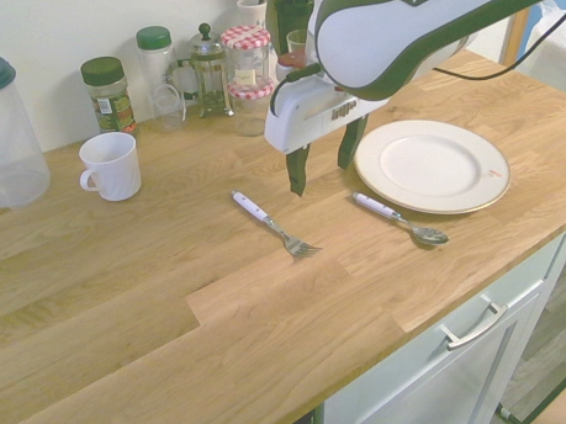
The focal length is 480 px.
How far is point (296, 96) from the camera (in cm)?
51.7
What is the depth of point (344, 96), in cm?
57.9
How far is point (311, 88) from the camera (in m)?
0.531
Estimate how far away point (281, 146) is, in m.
0.543
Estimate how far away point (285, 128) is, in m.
0.530
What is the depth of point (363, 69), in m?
0.382
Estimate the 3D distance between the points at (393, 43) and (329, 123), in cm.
22.8
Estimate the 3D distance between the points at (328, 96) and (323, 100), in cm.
0.8
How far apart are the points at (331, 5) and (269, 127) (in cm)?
18.8
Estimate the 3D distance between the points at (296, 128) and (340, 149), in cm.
15.7
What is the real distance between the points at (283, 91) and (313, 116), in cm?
5.6
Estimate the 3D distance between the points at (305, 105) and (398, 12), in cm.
19.5
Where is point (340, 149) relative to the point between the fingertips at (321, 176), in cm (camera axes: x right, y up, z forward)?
2.8, 3.8, 0.8
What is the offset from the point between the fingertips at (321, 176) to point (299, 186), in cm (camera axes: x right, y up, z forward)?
-3.1, -1.2, -4.1
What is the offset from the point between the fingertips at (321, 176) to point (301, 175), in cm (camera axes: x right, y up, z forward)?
-2.8, 0.4, -6.0
